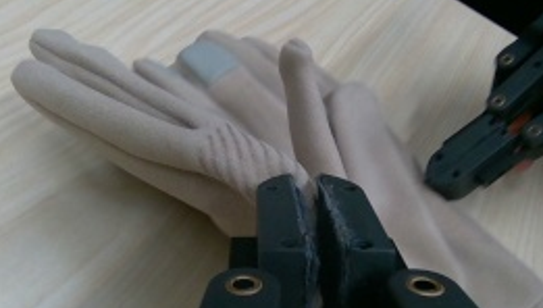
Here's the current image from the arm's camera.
Q: Depth of pixel (92, 157) from the viewer? (Unit: inches)
A: The depth is 7.3 in.
Q: farther from camera: pixel (369, 59) or pixel (215, 98)?
A: Pixel (369, 59).
Q: distance from camera to pixel (435, 44)? (Unit: inches)
A: The camera is 13.3 in from pixel (435, 44).
